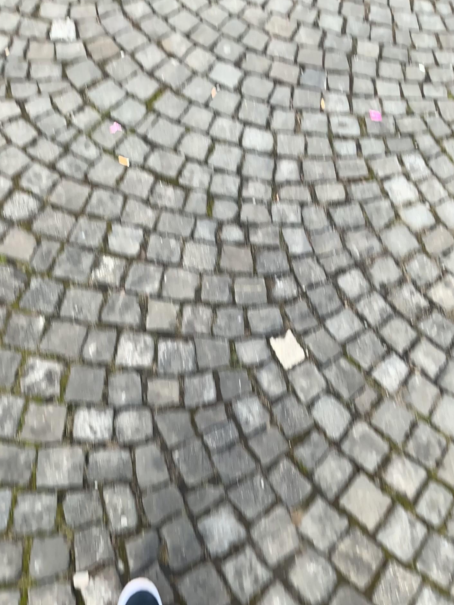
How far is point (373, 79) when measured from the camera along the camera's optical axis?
6.10ft

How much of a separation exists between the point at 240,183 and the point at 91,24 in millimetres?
832

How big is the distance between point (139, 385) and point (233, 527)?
15.8 inches

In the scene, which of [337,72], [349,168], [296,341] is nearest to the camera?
[296,341]

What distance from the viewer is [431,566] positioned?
118cm

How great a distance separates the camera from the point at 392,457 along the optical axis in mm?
1281

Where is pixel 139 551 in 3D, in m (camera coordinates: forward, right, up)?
(1.12, -0.19, -0.55)

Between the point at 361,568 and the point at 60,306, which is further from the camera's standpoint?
the point at 60,306

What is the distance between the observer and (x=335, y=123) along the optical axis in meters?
1.75

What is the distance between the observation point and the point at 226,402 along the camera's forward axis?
1.29m

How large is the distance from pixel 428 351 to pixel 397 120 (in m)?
0.86

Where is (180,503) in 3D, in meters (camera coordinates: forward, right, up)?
(1.18, -0.11, -0.46)

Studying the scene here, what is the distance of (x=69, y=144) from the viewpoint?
159cm

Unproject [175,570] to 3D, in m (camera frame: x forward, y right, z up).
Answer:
(1.12, -0.11, -0.58)

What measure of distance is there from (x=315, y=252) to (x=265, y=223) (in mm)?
176

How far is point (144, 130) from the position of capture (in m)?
1.65

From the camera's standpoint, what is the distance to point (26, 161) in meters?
1.55

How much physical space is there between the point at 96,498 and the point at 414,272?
1.08 m

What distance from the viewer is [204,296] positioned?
4.64 ft

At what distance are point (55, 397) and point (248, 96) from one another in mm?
1177

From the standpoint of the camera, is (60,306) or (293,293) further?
(293,293)

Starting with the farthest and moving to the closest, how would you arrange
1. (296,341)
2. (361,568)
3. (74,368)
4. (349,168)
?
(349,168) > (296,341) > (74,368) > (361,568)

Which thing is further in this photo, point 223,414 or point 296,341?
point 296,341
